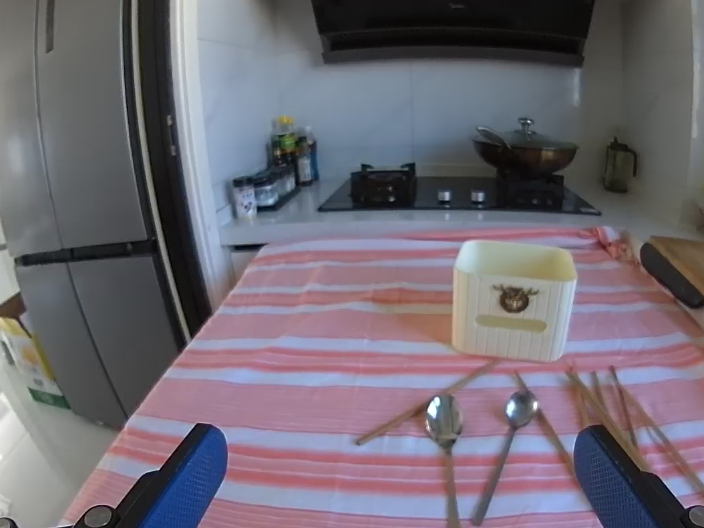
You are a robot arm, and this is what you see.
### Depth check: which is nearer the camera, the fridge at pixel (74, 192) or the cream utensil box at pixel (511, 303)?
The cream utensil box

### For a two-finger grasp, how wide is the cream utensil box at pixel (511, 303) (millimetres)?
156 millimetres

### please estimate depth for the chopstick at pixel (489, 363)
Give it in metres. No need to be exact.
0.54 metres

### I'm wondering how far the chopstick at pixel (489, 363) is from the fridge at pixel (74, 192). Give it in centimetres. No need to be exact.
119 centimetres

